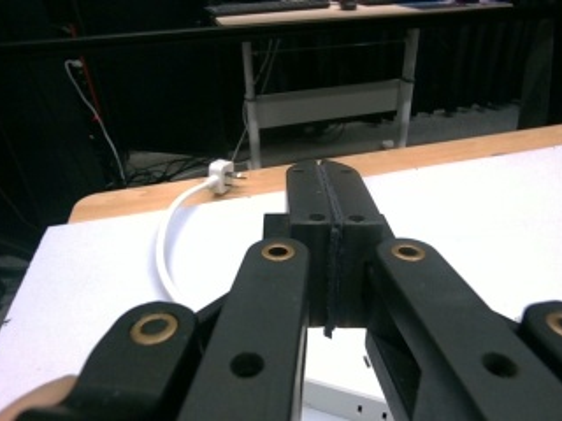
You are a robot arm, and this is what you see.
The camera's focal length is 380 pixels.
> What's the distance to the plug seen at (x=220, y=172) from the camera position in cm?
44.1
> Quick one: depth of the strip seen at (x=332, y=399) in cm?
20.1
> If I'm looking through this camera, how far away is the spot at pixel (x=424, y=86) in cm?
237.6
> Estimate depth: the spot at pixel (x=489, y=218). [cm]
35.9
> Estimate the camera's range to the spot at pixel (x=545, y=356). [cm]
5.4
> Please compute the straight-line distance between the spot at pixel (x=424, y=86) and the strip seen at (x=332, y=399). [cm]
250.6
> Quick one: the spot at pixel (x=478, y=223) nearer the lens than the spot at pixel (x=422, y=248)? True or false?
false
